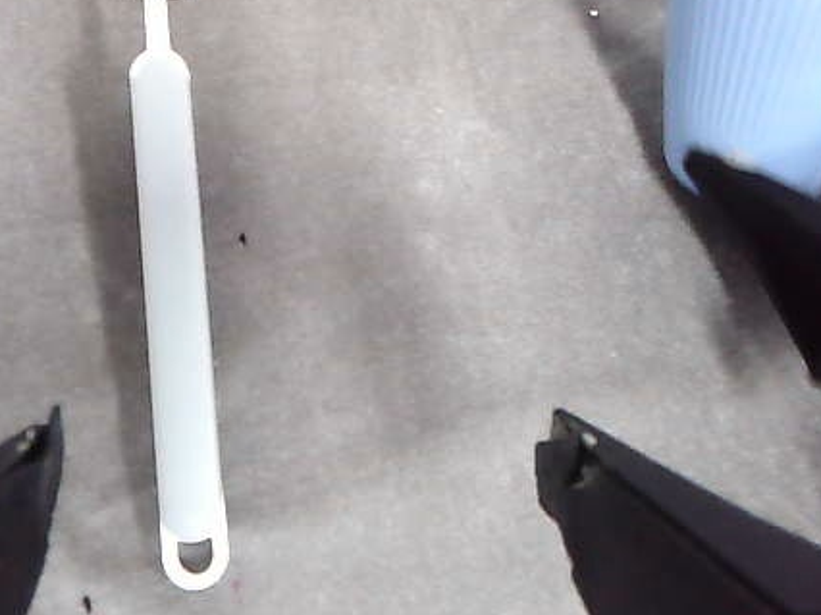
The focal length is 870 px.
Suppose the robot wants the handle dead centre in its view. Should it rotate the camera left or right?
left
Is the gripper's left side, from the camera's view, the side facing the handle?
yes
